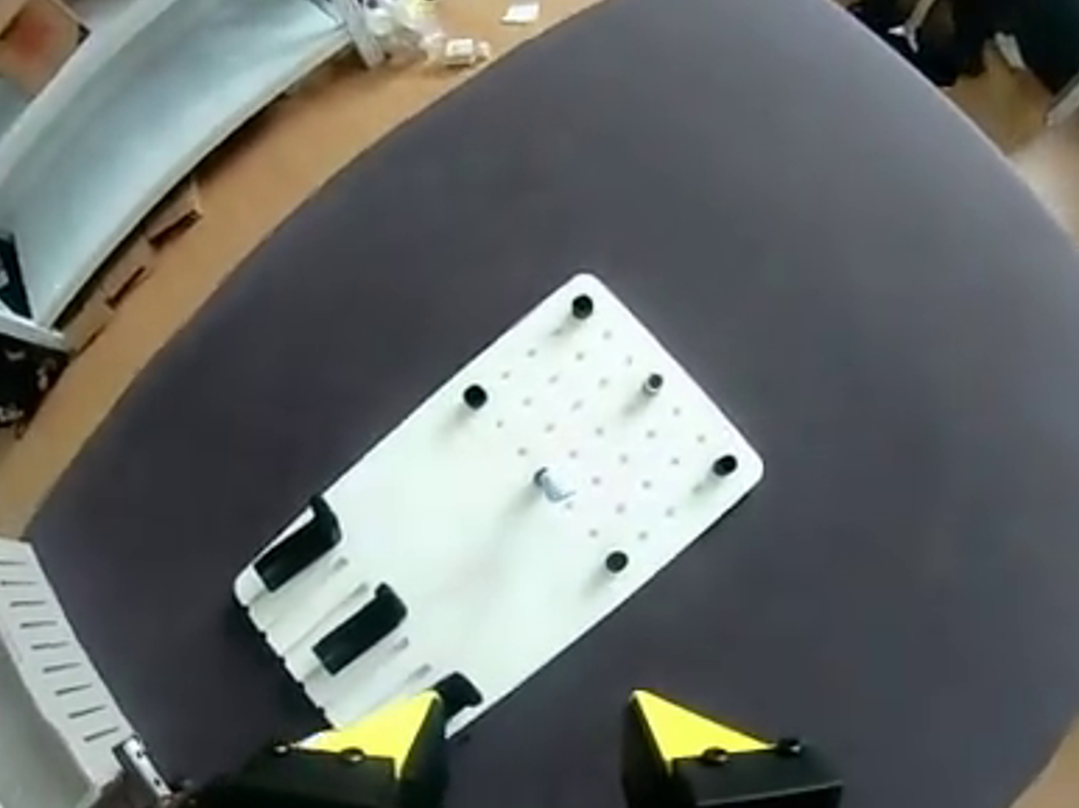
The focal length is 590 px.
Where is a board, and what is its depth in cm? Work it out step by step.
Pixel: (644, 409)
Edges: (401, 423), (582, 633)
Size in the image = √((582 − 401)² + (633 − 423)²) = 277 px
Physical size ≈ 15.9 cm
Distance from the camera = focal length × physical size ÷ size in the image = 590 × 15.9 ÷ 277 = 33.9 cm
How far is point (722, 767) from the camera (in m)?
0.079
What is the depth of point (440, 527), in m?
0.332
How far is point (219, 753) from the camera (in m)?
0.339
